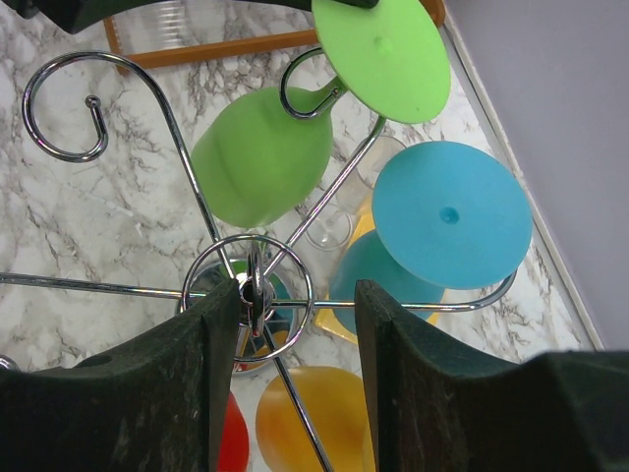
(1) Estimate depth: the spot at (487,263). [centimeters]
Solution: Roughly 17.0 cm from the viewpoint.
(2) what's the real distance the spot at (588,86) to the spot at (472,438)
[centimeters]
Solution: About 58.0 cm, straight-line.
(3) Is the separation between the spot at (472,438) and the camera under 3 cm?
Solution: nope
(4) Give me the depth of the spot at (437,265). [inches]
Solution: The camera is 6.6 in from the spot at (437,265).
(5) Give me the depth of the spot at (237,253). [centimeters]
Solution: 49.1 cm from the camera.
